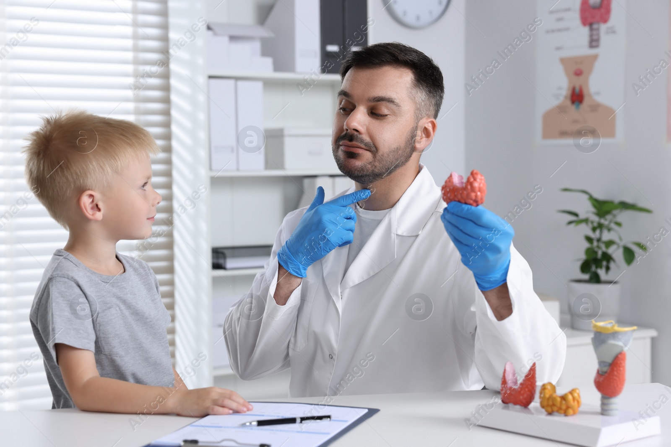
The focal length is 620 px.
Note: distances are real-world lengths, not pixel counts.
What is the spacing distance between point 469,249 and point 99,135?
71 cm

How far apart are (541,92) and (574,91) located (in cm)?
18

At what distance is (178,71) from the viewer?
2494mm

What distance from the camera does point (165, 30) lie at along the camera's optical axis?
8.39 ft

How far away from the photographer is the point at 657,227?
7.34 feet

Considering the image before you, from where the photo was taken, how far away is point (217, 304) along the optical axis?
100.0 inches

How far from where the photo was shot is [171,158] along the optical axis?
2.58 meters

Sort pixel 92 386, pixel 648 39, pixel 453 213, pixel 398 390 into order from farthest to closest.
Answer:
pixel 648 39, pixel 398 390, pixel 453 213, pixel 92 386

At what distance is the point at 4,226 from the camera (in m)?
2.36

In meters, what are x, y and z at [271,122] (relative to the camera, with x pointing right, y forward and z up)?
(-0.28, 2.76, 0.45)

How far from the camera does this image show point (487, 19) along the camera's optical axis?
9.94 feet

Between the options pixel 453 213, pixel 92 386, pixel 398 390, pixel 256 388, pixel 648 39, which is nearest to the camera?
pixel 92 386

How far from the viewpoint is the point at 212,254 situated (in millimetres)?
2570

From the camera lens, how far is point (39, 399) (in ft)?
7.92

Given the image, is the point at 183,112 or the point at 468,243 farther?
the point at 183,112

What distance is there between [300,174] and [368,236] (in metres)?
1.02

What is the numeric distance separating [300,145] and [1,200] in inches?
45.7

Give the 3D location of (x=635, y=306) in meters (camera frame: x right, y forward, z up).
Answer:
(1.13, 2.35, -0.31)

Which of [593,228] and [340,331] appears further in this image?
[593,228]

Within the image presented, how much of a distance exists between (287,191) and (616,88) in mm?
1417

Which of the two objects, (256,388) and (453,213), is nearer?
(453,213)

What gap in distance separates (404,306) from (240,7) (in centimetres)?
177

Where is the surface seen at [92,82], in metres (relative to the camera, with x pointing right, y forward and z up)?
(-0.96, 2.46, 0.56)
